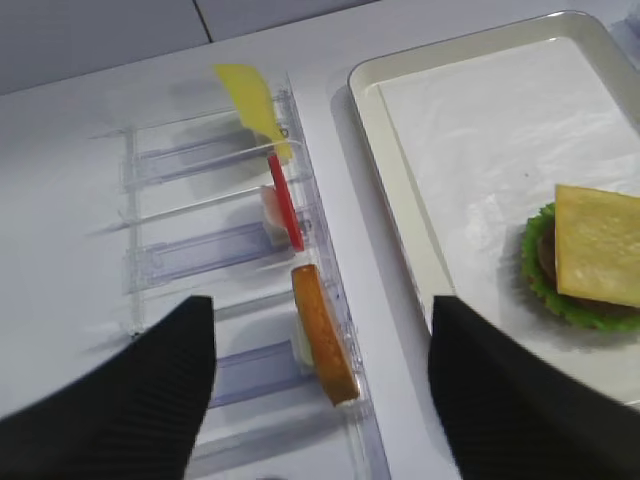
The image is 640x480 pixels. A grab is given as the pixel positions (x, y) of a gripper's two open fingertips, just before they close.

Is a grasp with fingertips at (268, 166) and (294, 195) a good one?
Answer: No

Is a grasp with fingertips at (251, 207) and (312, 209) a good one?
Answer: Yes

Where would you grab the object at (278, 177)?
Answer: [[251, 221], [307, 207]]

